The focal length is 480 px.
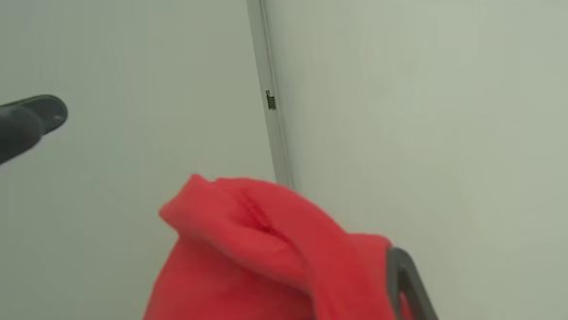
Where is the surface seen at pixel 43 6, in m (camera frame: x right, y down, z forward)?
(-0.317, -0.201, 0.780)

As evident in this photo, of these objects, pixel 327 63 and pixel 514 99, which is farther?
pixel 327 63

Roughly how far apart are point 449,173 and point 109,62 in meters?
0.538

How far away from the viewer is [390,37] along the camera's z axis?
29.91 inches

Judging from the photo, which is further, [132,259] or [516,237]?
[132,259]

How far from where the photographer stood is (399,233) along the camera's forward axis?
32.87 inches

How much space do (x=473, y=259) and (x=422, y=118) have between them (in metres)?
0.236

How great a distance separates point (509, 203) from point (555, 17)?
24.5 centimetres

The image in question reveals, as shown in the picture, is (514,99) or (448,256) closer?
(514,99)

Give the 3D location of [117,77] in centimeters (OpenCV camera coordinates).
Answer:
(-24.5, -11.8, 83.9)

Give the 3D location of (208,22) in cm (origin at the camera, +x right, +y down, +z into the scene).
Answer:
(-11.9, -22.6, 91.3)

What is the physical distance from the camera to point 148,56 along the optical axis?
862 mm

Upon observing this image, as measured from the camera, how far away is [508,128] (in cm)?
61.7

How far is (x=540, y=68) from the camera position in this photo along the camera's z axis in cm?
56.5

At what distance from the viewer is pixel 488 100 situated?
2.086 ft

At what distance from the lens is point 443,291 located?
775 mm

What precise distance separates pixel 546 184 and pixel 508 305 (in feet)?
0.694

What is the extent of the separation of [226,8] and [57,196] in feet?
1.358

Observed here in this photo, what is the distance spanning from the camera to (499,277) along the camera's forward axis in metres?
0.675

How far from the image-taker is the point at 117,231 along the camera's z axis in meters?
0.849

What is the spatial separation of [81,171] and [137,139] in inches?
3.81
